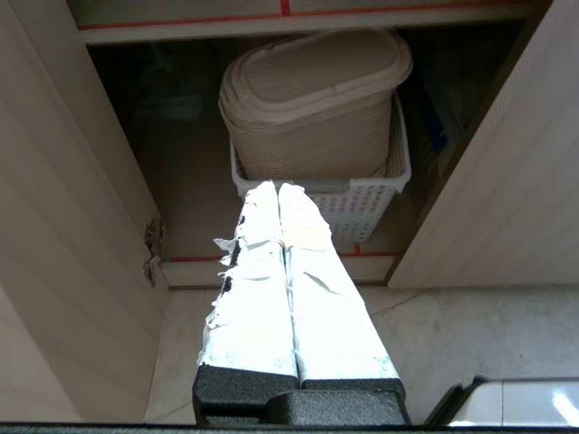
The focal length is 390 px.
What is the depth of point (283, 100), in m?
0.47
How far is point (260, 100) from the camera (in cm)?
47.6
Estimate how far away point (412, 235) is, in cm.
55.3
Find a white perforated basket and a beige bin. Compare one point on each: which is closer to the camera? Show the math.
White perforated basket: at (352, 201), depth ≈ 58.9 cm
Beige bin: at (309, 86), depth ≈ 47.5 cm
Comparison: 47.5 < 58.9
Answer: beige bin
